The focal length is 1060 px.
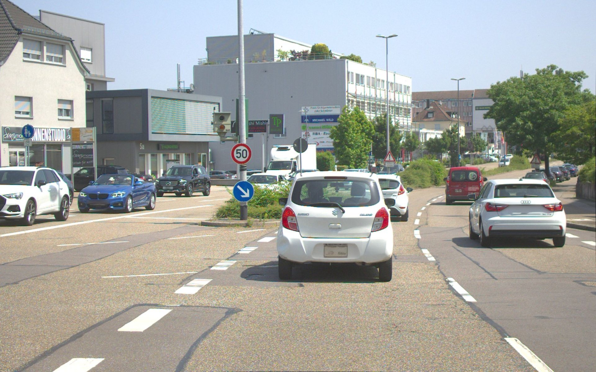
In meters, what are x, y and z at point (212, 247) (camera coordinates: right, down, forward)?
(-1.63, 1.27, 20.70)

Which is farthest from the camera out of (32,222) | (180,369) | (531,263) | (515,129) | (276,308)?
(515,129)

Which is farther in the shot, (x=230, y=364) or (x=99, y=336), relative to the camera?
(x=99, y=336)

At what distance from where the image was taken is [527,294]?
13.5 meters

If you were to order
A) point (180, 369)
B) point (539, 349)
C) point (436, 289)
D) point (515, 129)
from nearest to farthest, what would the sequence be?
point (180, 369) → point (539, 349) → point (436, 289) → point (515, 129)

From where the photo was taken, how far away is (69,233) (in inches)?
986

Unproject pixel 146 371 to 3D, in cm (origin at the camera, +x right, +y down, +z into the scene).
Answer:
(-115, 144, 815)

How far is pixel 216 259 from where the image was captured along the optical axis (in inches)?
716

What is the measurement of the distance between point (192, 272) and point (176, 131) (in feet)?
212

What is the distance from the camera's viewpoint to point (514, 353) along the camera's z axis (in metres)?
9.08

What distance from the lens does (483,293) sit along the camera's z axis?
13.5 meters

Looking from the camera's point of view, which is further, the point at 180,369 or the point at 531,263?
the point at 531,263

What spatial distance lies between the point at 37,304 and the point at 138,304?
1.13 meters

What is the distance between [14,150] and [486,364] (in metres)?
56.4

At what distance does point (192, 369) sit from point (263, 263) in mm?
9472

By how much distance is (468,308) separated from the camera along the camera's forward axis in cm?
1209

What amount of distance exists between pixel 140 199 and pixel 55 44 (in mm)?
32536

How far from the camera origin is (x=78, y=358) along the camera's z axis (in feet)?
28.5

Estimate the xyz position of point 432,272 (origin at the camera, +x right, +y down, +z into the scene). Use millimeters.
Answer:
(2113, 1379, 16429)

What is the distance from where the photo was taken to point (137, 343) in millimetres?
9402

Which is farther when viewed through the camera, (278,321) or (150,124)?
(150,124)

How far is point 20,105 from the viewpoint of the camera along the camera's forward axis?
206 ft

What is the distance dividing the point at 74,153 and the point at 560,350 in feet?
201
